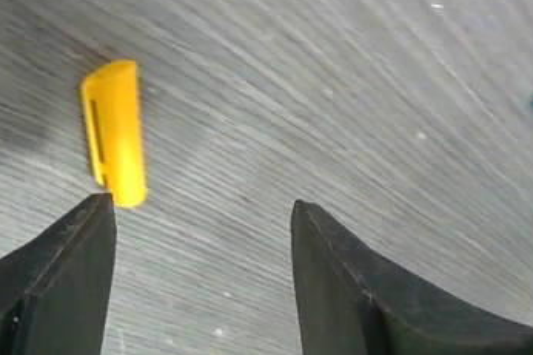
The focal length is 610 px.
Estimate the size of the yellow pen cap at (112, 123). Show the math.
Real span ≈ 4.1 cm
Edge pixels: (108, 64), (118, 204)
Apparent span = √((118 - 108)² + (204 - 64)²) = 140 px
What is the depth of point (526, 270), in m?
0.348
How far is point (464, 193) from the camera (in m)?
0.284
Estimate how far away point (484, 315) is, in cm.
7.9
